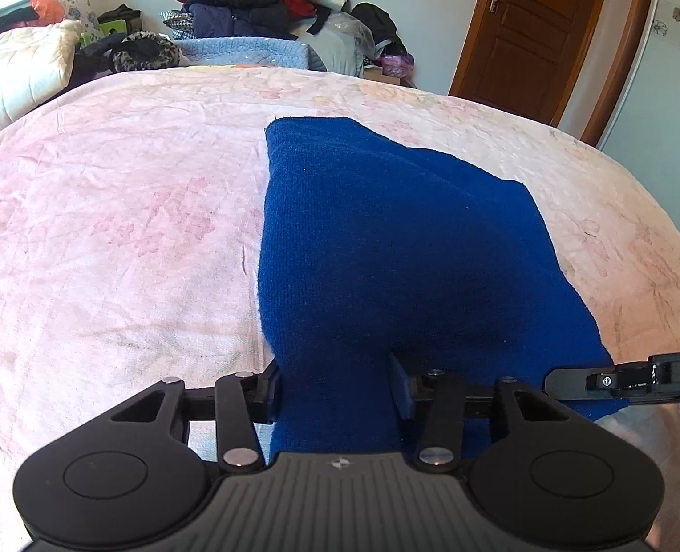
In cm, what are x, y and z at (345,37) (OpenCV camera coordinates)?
(3.0, -121.2, 137.3)

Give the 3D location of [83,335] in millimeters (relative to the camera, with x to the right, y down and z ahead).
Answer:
(-142, 33, 142)

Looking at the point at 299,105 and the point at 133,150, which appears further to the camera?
the point at 299,105

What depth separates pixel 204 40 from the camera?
617 mm

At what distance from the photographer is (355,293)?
152mm

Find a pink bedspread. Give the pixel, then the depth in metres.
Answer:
[121,232], 0.194 metres

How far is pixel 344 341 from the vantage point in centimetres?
14.0

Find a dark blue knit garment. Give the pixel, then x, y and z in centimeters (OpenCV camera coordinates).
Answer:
(388,250), at (2.5, -1.3, 17.0)

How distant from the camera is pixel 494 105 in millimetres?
1941

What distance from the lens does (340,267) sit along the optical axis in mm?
157

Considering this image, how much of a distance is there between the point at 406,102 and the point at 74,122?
469 mm

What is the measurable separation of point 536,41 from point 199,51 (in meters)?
2.177

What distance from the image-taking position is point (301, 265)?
155 mm

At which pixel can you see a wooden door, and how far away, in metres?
[521, 41], 1.559 metres

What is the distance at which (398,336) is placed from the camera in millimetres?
148

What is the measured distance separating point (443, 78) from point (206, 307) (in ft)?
7.646

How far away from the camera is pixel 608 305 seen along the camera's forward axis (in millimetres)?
226

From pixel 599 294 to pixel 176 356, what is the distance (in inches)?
12.93

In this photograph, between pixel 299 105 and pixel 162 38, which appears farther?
pixel 162 38

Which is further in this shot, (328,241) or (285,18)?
(285,18)
